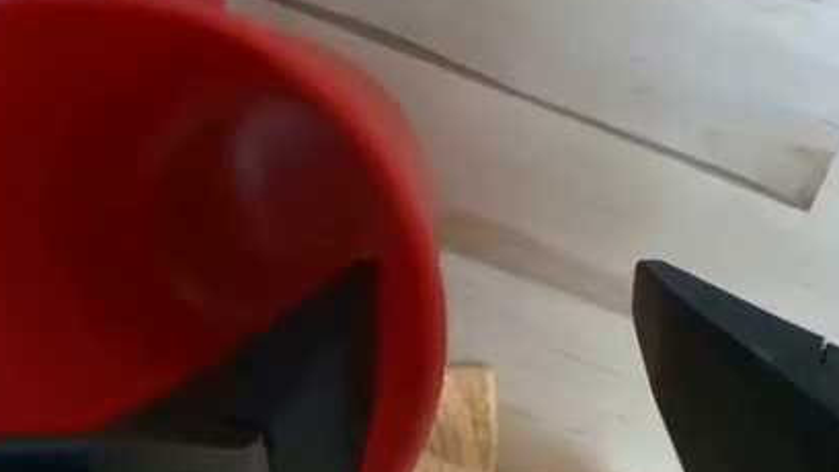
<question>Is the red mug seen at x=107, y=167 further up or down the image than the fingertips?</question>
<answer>up</answer>
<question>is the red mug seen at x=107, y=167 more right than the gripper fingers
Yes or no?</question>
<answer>no</answer>
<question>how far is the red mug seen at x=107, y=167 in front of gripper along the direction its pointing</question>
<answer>0.041 m</answer>
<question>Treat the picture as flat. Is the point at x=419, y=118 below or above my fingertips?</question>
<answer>above</answer>
